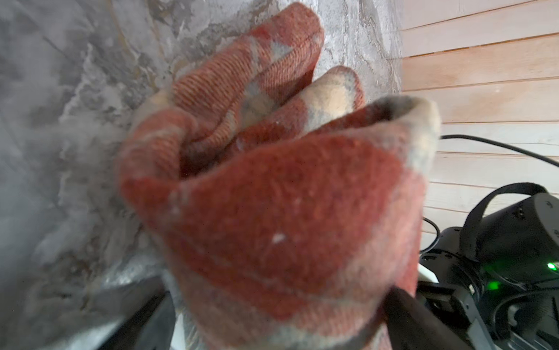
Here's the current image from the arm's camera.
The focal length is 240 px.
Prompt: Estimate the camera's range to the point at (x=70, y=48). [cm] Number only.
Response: 6.5

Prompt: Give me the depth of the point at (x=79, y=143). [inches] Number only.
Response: 2.8

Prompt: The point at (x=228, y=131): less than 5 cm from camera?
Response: nope

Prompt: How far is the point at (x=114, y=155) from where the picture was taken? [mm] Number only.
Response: 78

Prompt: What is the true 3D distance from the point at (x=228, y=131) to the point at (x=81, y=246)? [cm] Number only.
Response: 5.8

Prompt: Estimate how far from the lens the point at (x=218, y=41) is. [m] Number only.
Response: 0.106

